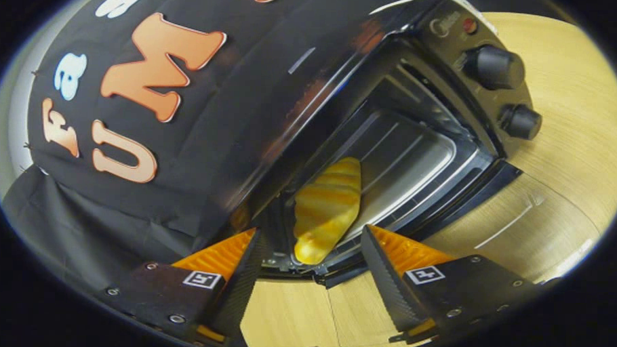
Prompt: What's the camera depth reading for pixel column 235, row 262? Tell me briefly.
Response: Around 10 cm.

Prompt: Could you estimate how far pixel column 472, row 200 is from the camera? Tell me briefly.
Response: Approximately 16 cm.

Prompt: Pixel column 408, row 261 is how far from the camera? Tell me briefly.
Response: The camera is 9 cm from pixel column 408, row 261.

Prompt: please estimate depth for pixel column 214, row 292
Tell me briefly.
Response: I'd estimate 7 cm.

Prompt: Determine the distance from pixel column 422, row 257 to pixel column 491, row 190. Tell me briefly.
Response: Approximately 12 cm.

